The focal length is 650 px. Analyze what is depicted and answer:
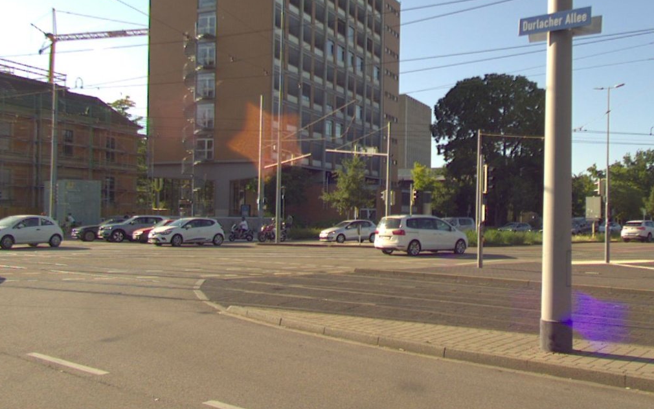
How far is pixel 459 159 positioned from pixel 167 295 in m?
69.0

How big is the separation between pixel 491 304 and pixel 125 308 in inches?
269

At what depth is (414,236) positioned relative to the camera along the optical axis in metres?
27.1

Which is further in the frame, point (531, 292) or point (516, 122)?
point (516, 122)

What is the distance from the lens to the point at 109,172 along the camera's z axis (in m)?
67.5

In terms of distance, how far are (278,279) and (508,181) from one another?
6247 centimetres

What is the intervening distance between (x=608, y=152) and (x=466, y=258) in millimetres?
30509

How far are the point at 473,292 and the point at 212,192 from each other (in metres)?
64.9

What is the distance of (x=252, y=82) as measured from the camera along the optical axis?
2959 inches

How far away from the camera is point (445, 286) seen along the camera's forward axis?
16.1m

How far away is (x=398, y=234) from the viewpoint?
26.6 meters

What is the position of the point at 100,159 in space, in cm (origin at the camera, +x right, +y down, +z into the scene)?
(-2342, -452, 6779)

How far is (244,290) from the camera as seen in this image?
1467cm

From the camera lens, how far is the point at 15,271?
62.1 feet

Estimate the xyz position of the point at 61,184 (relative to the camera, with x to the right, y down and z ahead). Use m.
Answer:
(-21.36, -1.59, 52.97)

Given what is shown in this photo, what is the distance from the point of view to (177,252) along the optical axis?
28625 mm

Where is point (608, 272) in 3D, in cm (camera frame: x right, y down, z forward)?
(916, 216, 2070)

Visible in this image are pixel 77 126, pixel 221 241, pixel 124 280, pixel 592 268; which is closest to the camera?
pixel 124 280

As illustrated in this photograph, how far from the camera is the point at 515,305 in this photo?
1253 centimetres

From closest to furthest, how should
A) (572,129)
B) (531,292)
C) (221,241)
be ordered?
1. (572,129)
2. (531,292)
3. (221,241)

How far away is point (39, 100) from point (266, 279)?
49.5m

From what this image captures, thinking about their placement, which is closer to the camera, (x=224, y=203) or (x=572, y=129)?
(x=572, y=129)

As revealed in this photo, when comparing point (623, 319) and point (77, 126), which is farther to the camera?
point (77, 126)
